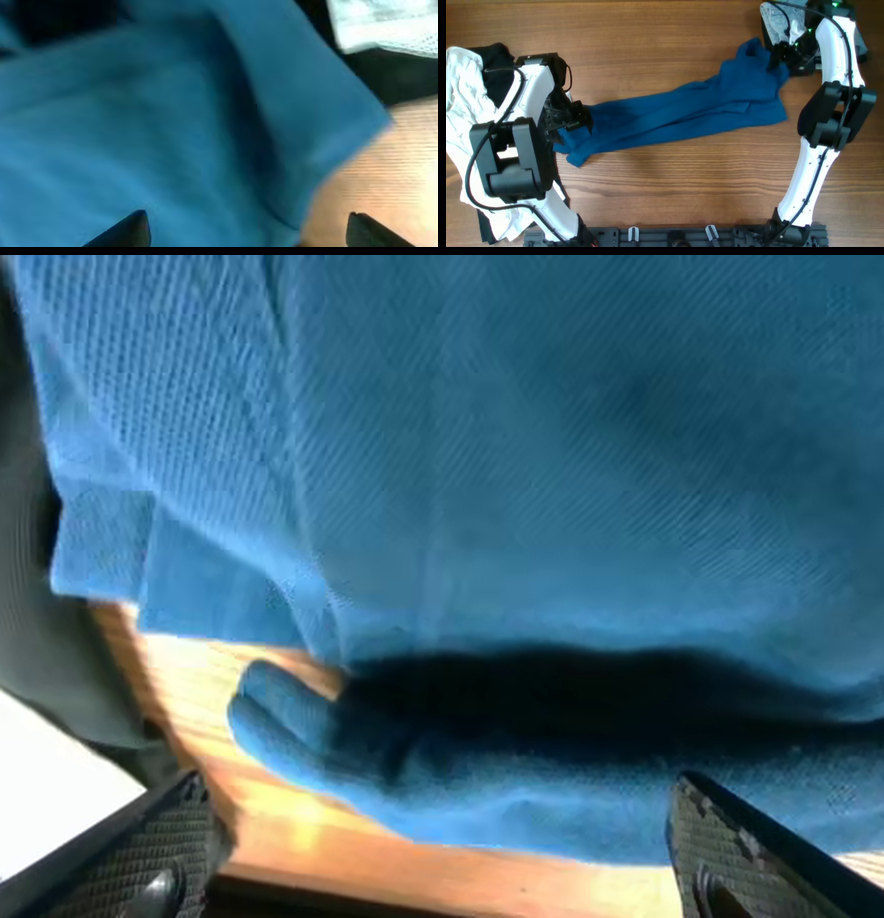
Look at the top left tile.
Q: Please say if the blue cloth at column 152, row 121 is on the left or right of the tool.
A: Left.
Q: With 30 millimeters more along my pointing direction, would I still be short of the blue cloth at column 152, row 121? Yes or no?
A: Yes.
